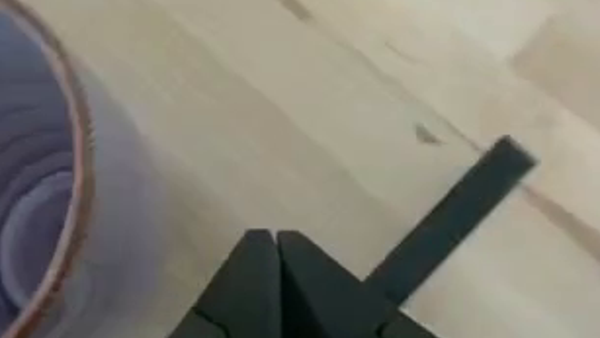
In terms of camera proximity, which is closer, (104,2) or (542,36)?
(104,2)

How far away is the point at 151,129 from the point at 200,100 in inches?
0.78

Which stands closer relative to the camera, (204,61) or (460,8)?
(204,61)

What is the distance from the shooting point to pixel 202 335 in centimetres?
6.8

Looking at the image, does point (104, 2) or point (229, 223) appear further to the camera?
point (104, 2)

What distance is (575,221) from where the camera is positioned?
1.113 ft

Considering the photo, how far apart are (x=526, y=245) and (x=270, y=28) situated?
0.193 metres

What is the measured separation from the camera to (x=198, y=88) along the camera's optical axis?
0.713ft

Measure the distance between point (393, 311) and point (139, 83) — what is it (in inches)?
6.53

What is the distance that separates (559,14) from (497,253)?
0.454ft

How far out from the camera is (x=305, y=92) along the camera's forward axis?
0.698ft

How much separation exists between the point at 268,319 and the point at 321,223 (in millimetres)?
130

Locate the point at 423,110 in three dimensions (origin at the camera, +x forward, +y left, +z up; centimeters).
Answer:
(35.8, -6.7, 3.3)

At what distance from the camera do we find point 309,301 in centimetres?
8.0

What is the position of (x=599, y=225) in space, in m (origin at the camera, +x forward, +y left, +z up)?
(0.338, -0.149, -0.028)

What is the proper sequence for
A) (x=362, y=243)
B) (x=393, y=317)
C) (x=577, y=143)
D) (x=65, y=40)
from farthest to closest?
(x=577, y=143) → (x=65, y=40) → (x=362, y=243) → (x=393, y=317)

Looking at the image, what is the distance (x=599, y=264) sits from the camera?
0.334 meters

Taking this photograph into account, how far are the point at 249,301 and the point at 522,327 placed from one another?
0.284m

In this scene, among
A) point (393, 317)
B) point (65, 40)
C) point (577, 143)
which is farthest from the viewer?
point (577, 143)

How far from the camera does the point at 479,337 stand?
0.330 meters

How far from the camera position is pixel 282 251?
0.097 metres

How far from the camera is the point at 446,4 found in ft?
1.219

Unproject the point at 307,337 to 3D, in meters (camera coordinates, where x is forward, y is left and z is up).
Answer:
(0.081, -0.001, -0.021)
